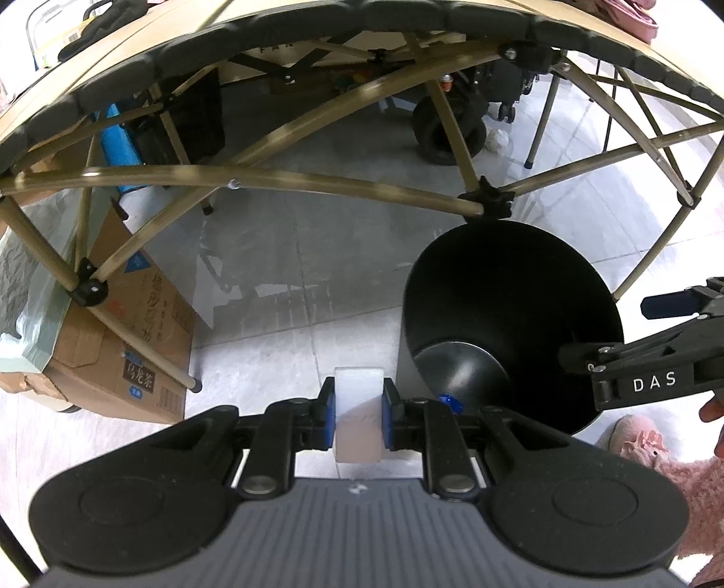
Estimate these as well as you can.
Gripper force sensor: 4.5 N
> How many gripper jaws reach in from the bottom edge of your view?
Two
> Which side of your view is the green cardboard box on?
The left, but it's brown, not green
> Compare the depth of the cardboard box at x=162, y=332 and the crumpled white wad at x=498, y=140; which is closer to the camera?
The cardboard box.
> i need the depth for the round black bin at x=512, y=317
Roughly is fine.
17in.
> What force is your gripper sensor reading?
4.5 N
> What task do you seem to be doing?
Dropping a white block into a bin
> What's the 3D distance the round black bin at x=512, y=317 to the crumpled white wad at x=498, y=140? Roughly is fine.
23in.
